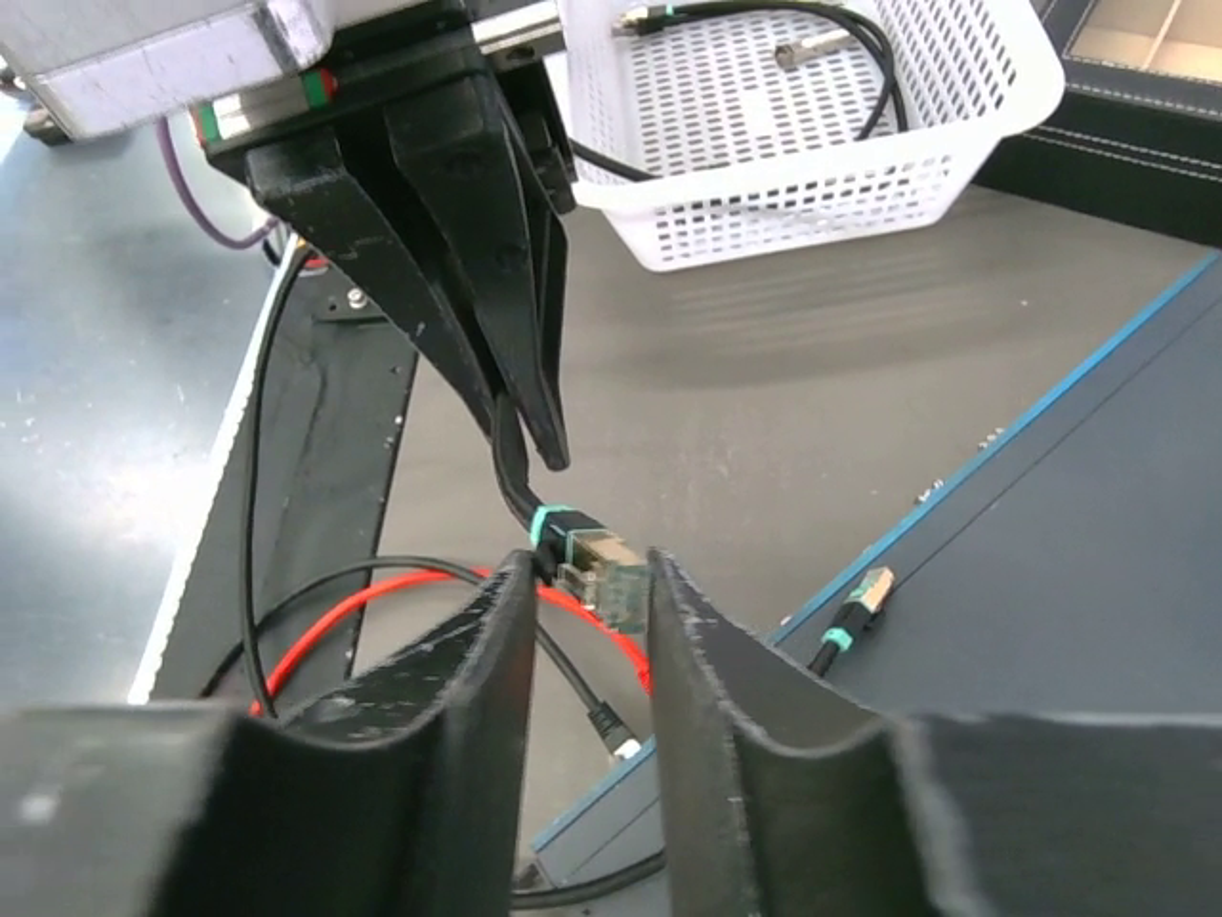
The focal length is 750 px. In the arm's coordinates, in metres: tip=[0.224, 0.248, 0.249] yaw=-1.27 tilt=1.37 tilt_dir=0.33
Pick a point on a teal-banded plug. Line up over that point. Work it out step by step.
Teal-banded plug: pixel (615, 574)
Going straight down, the gripper lands at: (592, 566)
Offset right in the picture ≈ 0.007 m
Offset up in the picture ≈ -0.007 m
Picture right, in the arm's axes = (cos(yaw), sin(yaw)) = (cos(-1.27), sin(-1.27)) = (0.296, -0.955)
Picture up, in the arm's axes = (-sin(yaw), cos(yaw)) = (0.955, 0.296)
Move = offset right · picture right + offset up · picture up = 0.007 · (0.296, -0.955) + (-0.007) · (0.955, 0.296) = (-0.005, -0.009) m
Goal = tip + move = (0.224, 0.248) + (-0.005, -0.009) = (0.219, 0.239) m
Distance to move = √((-0.005)² + (-0.009)²) = 0.010 m
Lined up already (within 0.02 m)? 0.010 < 0.02, so yes
